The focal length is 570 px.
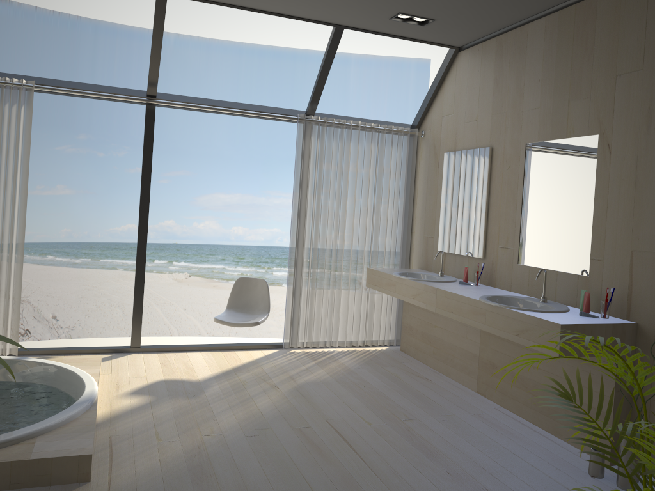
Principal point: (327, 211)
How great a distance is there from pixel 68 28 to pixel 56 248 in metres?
5.29

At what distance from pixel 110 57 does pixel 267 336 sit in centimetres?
821

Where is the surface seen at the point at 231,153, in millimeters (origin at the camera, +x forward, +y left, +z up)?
(15019, 2554, 1534)

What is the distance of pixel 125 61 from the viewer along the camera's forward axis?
14.2 metres

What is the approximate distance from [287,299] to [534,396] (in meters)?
2.22

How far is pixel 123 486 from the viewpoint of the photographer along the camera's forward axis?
8.26ft

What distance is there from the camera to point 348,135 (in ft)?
16.9

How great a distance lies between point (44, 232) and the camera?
1348 cm

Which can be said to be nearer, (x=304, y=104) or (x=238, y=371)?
(x=238, y=371)

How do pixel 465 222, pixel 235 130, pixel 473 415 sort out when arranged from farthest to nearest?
pixel 235 130 → pixel 465 222 → pixel 473 415

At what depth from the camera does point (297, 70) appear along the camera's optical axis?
50.1 ft

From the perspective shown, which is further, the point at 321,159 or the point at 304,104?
the point at 304,104

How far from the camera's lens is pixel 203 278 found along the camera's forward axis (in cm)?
1493

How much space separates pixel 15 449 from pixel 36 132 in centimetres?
1242

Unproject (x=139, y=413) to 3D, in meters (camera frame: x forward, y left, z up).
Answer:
(3.37, 1.12, -1.20)

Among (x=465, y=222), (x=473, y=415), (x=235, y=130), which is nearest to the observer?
(x=473, y=415)

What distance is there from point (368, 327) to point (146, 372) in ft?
6.79

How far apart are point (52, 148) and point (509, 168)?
12.3 m

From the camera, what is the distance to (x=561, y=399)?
6.07 feet

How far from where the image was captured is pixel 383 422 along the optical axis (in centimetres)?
348

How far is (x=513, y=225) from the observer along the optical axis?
411 cm

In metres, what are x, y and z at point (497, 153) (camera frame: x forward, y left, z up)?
(4.33, -1.30, 0.44)

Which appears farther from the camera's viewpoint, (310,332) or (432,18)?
(310,332)
